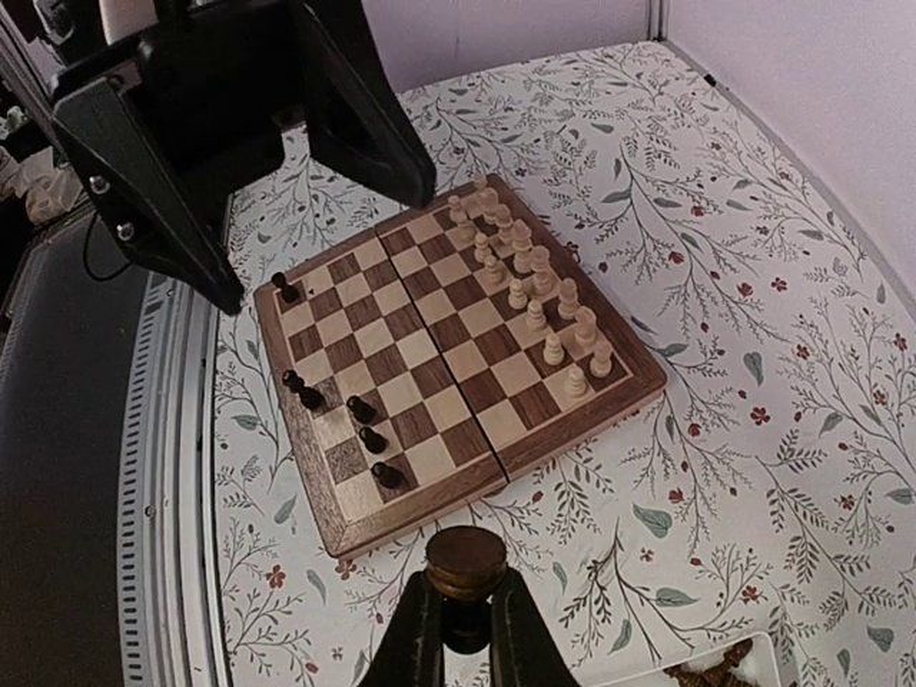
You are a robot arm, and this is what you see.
Width-wise, the board at pixel (398, 322) comes in at 28.4 centimeters.
The dark brown pawn at pixel (374, 442) lies at roughly 35.6 centimeters from the camera.
The small dark pawn at pixel (364, 414) is at a depth of 37.0 centimeters.
